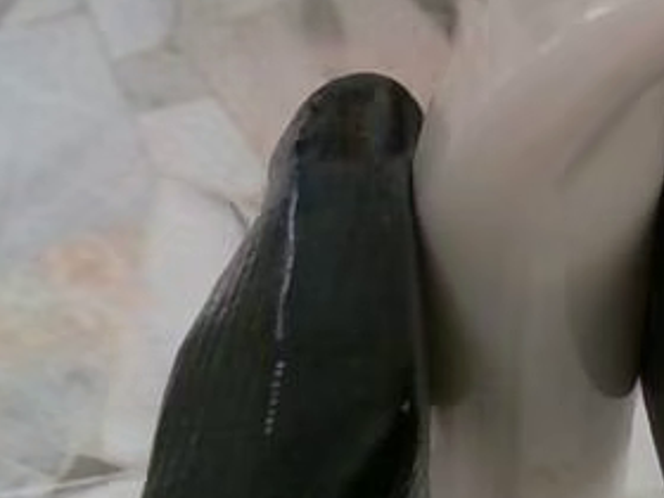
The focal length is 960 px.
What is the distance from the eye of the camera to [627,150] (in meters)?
0.063

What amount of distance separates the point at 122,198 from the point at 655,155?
3.252 ft

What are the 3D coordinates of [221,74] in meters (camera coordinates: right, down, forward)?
(-0.134, -0.216, 1.171)

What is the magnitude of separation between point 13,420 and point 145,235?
22.2 cm

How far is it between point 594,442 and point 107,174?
3.280ft

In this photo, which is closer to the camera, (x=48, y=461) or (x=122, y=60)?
(x=48, y=461)

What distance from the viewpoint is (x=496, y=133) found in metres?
0.064

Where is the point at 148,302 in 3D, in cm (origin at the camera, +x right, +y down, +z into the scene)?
(-17.2, 4.7, 93.9)

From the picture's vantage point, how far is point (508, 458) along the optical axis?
0.292 ft

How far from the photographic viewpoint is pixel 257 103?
113.6 centimetres

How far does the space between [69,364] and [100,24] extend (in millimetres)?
516

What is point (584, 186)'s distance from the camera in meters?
0.064

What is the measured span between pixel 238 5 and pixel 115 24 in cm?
16.2

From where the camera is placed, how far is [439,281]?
0.073 meters

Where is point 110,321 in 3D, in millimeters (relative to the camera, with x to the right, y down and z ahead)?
(-204, 64, 924)

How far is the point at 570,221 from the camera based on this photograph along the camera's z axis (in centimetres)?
6.7

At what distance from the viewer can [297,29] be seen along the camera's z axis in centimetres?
123.7

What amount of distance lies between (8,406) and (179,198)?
0.895 ft

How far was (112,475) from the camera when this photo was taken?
32.54 inches
